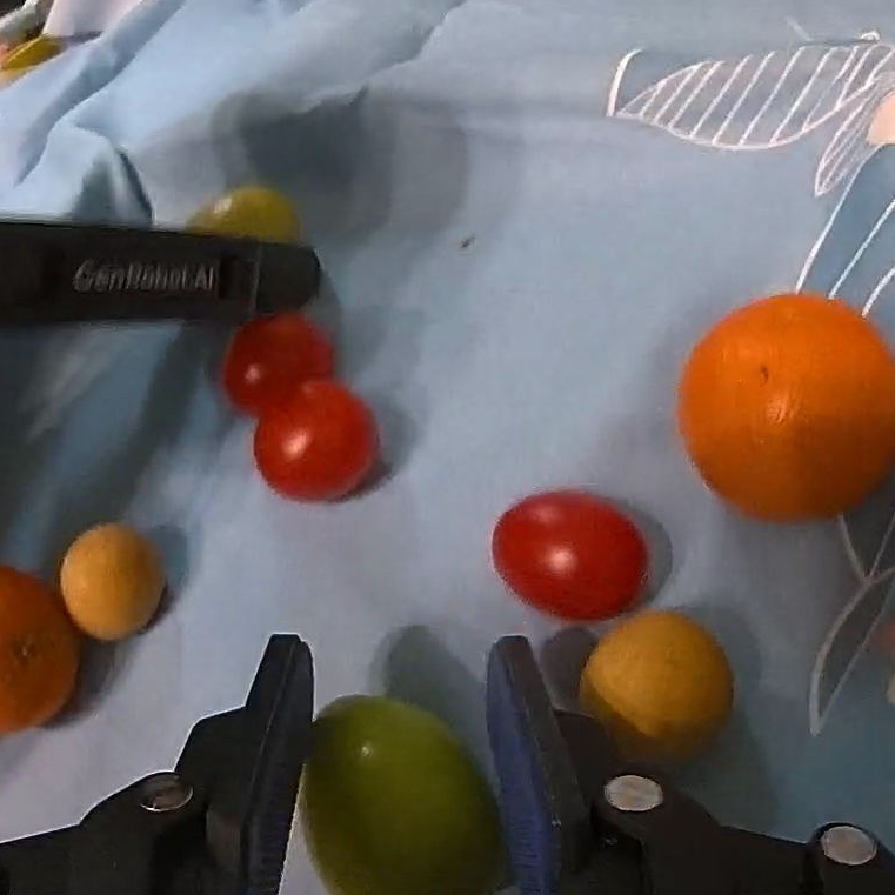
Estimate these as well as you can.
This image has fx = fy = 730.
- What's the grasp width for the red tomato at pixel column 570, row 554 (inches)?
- 1.2 in
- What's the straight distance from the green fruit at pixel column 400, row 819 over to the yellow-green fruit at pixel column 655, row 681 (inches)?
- 1.8 in
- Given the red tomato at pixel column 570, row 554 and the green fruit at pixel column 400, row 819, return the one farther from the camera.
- the red tomato
